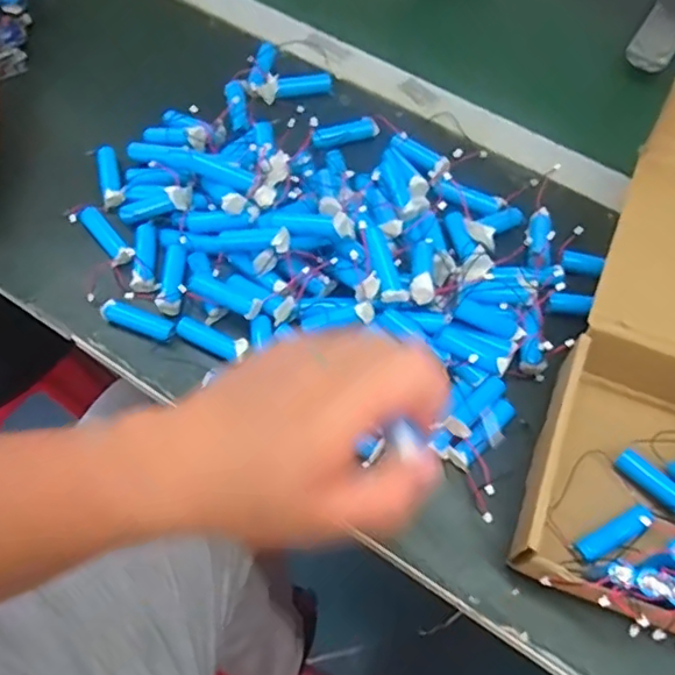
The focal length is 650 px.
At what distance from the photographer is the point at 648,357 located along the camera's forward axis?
0.407 m

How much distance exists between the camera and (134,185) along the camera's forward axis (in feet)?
1.583

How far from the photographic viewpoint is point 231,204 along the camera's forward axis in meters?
0.448

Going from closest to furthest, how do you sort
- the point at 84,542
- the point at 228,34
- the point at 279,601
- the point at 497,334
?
1. the point at 84,542
2. the point at 497,334
3. the point at 228,34
4. the point at 279,601

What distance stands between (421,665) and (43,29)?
2.860ft

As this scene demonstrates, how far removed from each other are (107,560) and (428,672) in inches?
22.25

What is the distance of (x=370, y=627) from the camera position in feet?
3.106

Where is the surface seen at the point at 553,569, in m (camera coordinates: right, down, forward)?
(0.111, 0.120, 0.337)

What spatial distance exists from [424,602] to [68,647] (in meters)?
0.586

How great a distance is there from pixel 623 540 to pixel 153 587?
0.334 meters

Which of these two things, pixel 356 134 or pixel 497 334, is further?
pixel 356 134

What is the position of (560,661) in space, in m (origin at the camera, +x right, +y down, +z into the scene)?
(0.123, 0.178, 0.360)

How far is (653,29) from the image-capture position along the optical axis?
0.547m

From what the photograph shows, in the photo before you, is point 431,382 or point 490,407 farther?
point 490,407

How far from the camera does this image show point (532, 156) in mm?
520

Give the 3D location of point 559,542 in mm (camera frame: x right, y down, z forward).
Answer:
(125, 116, 367)

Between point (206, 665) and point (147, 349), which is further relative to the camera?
point (206, 665)

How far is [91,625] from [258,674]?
1.033 feet

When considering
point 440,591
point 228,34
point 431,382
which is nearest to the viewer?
point 431,382

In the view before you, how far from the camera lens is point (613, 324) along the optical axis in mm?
398

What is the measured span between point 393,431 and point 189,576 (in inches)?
12.31

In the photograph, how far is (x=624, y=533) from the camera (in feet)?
1.230

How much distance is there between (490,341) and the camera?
1.380ft
